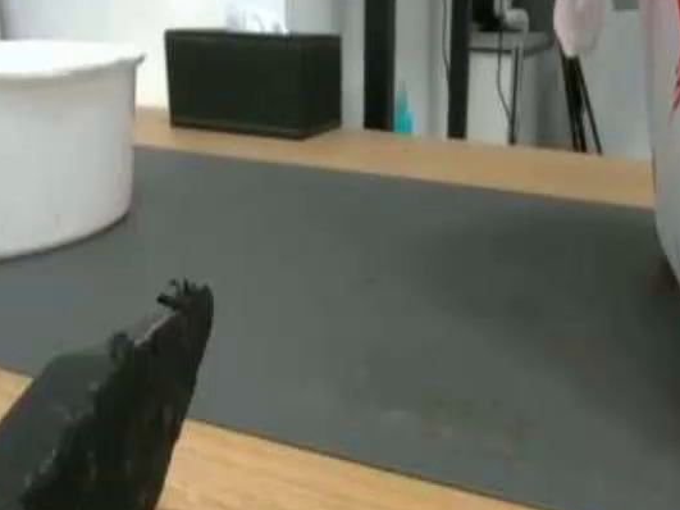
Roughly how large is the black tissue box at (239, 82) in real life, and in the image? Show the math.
True size: about 22.6 cm
Edge pixels: (168, 80), (340, 87)
Size in the image = sqrt((340 - 168)^2 + (87 - 80)^2) = 172 px
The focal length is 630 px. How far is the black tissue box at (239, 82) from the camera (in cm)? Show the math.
Distance = focal length * true size / size in the image = 630 * 22.6 / 172 = 82.8 cm
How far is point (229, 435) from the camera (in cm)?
27.4
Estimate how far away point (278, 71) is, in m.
0.788
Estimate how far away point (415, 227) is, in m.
0.513
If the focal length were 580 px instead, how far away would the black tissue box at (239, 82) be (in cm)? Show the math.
Distance = focal length * true size / size in the image = 580 * 22.6 / 172 = 76.2 cm
